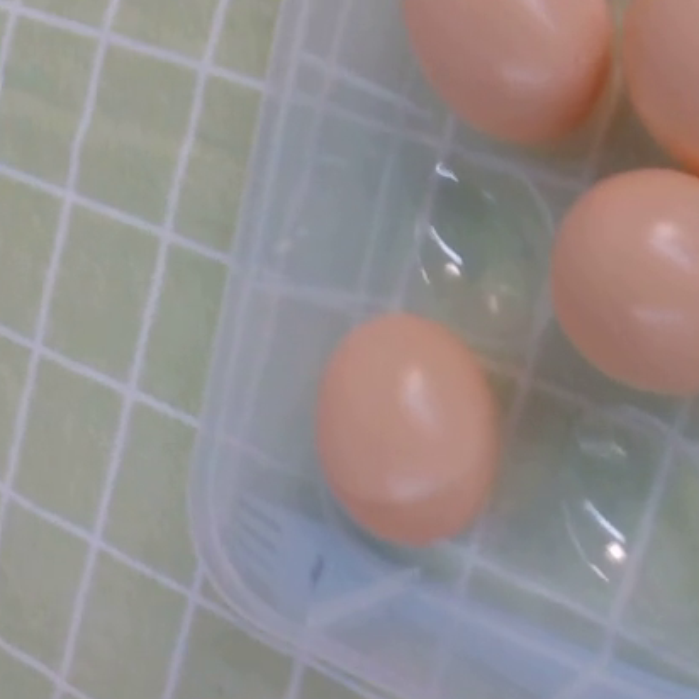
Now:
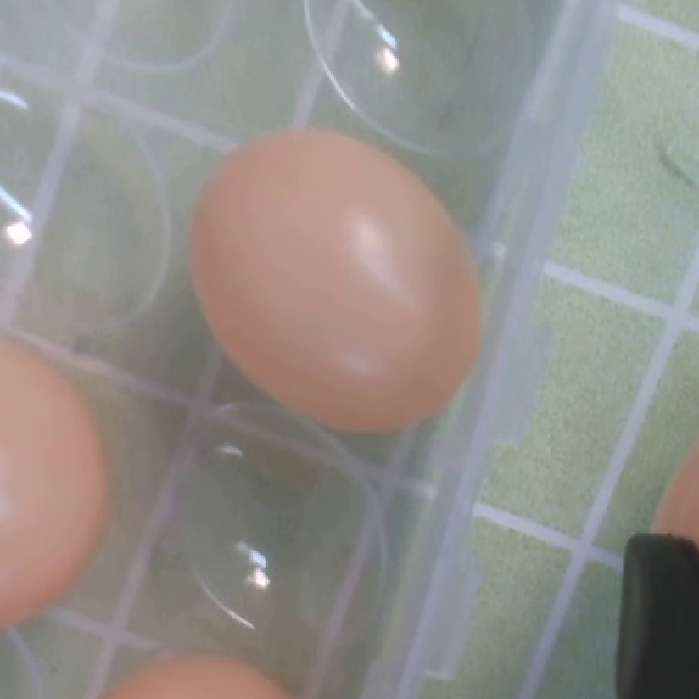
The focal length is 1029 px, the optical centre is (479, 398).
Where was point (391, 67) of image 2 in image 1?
out of view
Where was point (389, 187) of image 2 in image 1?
out of view
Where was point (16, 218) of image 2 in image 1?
out of view
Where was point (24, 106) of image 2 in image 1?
out of view
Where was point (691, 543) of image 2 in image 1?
on the gripper
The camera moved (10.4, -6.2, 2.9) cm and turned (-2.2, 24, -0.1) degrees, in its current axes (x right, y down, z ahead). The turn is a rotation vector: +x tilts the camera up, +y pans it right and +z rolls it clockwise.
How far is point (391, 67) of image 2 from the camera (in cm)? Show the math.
In image 1: out of view, so can't triangulate
Estimated depth ≈ 18.9 cm
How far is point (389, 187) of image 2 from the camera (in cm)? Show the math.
In image 1: out of view, so can't triangulate
Estimated depth ≈ 15.8 cm
